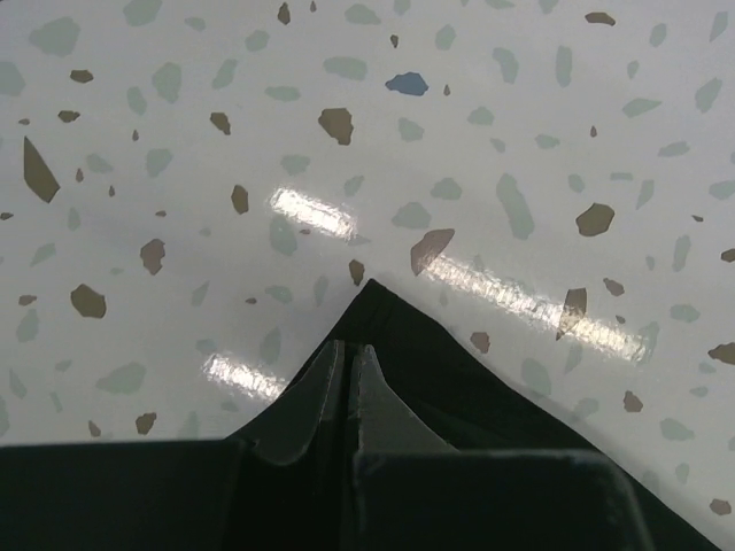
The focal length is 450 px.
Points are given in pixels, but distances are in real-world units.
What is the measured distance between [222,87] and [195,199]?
5.5 cm

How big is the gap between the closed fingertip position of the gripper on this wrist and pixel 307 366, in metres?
0.072

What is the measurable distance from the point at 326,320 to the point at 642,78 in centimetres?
18.9

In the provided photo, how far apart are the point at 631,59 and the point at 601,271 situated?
102 millimetres

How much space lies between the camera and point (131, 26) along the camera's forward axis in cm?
21.3

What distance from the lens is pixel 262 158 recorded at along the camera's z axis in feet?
0.699

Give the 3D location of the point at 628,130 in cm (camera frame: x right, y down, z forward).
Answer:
(12.1, -7.1, 21.1)

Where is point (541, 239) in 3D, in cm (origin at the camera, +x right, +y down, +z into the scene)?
(7.9, -1.9, 21.2)

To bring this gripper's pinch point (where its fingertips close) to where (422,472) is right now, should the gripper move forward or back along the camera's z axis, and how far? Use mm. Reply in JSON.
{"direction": "back", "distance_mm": 116}

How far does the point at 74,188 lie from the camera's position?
0.703ft

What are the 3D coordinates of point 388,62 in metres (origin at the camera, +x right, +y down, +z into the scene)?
(0.007, -0.103, 0.212)

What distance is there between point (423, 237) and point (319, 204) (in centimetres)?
5.1

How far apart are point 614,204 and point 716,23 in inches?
3.84

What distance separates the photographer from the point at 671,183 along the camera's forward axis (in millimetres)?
211

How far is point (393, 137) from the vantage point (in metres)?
0.212

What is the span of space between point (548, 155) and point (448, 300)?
83mm

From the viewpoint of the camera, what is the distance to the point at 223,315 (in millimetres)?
214

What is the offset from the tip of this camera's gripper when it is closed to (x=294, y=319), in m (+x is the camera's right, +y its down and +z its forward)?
(-0.030, -0.005, 0.066)

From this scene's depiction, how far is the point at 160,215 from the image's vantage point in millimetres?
214

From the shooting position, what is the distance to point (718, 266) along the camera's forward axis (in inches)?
8.31

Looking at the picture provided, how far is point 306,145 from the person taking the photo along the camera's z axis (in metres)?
0.213

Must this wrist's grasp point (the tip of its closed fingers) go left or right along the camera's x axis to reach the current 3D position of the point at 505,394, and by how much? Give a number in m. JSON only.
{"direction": "right", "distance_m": 0.070}
